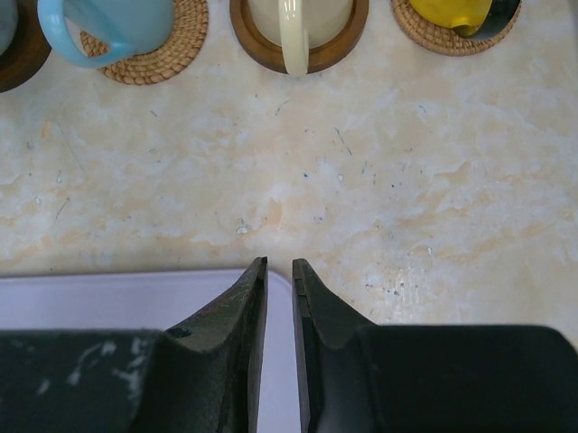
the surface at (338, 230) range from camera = 26.2 centimeters
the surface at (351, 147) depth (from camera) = 26.9 centimeters
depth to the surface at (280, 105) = 27.6 centimeters
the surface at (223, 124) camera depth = 27.7 centimeters
